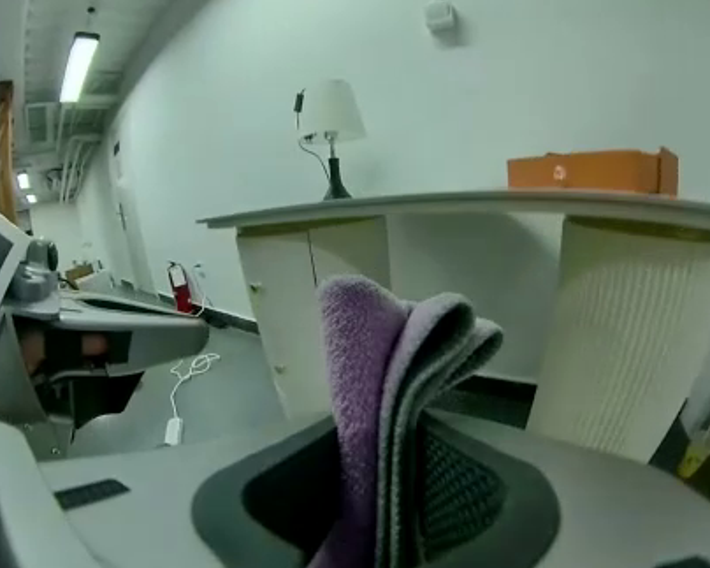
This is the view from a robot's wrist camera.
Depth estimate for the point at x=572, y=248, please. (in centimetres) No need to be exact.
32
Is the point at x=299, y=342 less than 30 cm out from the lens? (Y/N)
N.
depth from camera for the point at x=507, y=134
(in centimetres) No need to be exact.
64
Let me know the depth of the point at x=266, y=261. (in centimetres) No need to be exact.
56
